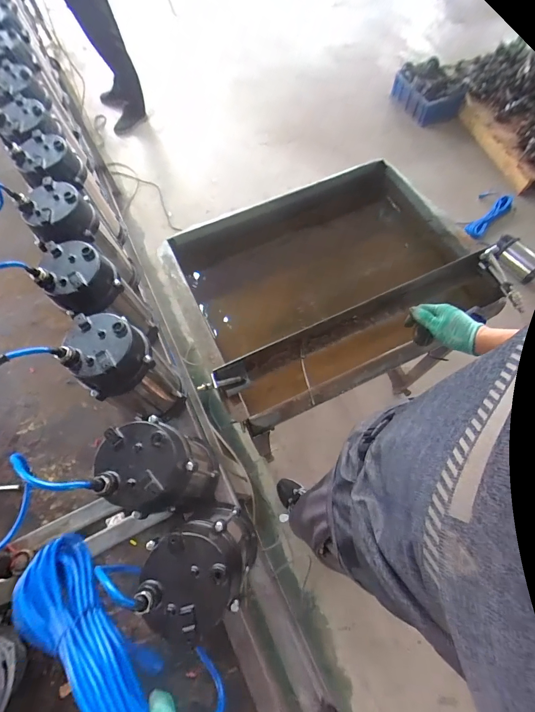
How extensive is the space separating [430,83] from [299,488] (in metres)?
2.345

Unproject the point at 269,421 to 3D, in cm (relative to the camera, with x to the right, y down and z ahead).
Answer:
(0.5, 14.3, 73.3)

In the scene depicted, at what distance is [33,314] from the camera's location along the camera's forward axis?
82.8 cm

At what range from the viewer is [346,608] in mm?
1241

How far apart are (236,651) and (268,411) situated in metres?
0.420

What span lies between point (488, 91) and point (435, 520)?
2568 mm

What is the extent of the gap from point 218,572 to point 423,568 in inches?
9.59

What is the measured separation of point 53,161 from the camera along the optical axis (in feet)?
2.222

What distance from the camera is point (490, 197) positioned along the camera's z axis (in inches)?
69.91

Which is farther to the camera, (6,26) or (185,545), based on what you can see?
(6,26)

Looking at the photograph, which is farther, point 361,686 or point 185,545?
point 361,686

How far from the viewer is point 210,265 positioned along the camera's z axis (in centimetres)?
99.7

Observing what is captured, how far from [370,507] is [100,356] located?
0.437m

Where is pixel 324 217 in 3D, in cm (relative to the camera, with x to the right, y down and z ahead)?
(17.3, -42.3, 102.6)

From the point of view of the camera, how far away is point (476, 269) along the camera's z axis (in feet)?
2.686

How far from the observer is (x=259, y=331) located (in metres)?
0.973

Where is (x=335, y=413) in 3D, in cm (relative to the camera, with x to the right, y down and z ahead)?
(29.4, 25.2, 146.2)

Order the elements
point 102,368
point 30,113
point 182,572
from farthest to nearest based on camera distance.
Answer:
1. point 30,113
2. point 102,368
3. point 182,572

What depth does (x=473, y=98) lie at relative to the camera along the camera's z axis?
1.915 meters

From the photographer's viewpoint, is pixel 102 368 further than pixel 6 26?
No

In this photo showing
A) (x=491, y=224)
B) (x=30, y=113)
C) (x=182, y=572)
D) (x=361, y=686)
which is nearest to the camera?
(x=182, y=572)

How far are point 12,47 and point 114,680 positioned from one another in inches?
50.52

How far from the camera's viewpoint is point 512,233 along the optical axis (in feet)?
5.419
